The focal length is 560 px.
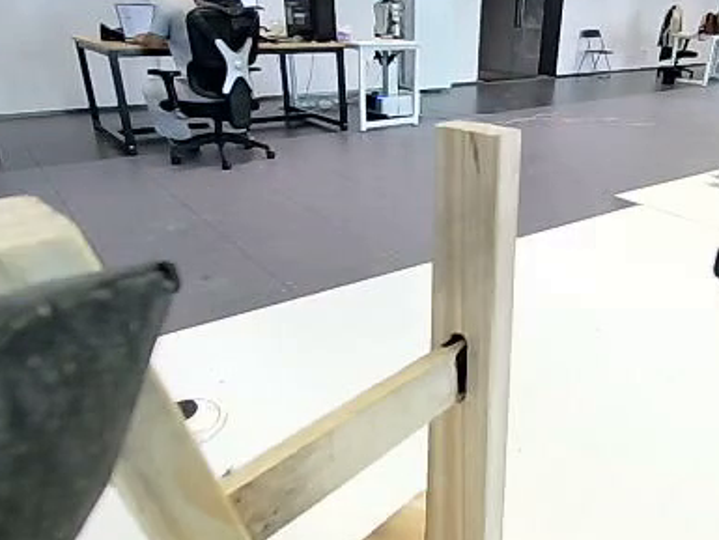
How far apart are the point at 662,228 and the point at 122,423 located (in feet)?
2.457

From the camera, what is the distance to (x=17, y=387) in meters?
0.063

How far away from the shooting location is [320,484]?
176 millimetres

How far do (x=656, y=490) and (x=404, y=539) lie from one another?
0.541 feet

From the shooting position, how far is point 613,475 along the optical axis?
1.117 ft

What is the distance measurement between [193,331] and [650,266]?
0.477 m

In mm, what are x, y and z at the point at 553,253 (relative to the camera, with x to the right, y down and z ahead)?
(223, -19, 625)

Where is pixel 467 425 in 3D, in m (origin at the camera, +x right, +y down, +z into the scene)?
(0.042, 0.060, 0.218)

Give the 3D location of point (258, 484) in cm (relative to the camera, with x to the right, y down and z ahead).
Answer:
(-2.6, 5.7, 15.7)

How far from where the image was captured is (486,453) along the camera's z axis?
0.711 feet

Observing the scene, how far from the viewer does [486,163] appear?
180 mm

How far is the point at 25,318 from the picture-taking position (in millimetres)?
65

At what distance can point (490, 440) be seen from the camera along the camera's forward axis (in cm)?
21.5

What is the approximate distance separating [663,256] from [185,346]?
0.517 metres

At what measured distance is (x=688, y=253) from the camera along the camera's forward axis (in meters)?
0.634

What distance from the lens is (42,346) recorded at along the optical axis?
0.221ft
